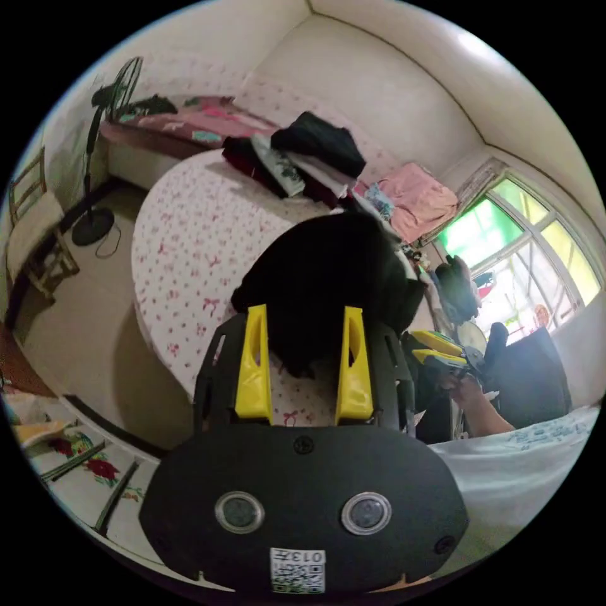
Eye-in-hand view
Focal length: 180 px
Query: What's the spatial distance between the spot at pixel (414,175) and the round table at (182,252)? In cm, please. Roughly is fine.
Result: 285
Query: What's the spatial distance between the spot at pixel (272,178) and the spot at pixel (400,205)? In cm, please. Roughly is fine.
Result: 206
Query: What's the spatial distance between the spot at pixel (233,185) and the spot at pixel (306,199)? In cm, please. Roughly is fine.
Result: 31
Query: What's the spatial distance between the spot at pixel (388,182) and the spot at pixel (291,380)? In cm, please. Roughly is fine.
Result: 294
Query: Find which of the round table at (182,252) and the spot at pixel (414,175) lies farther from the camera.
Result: spot at pixel (414,175)
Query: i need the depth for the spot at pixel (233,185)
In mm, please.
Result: 440
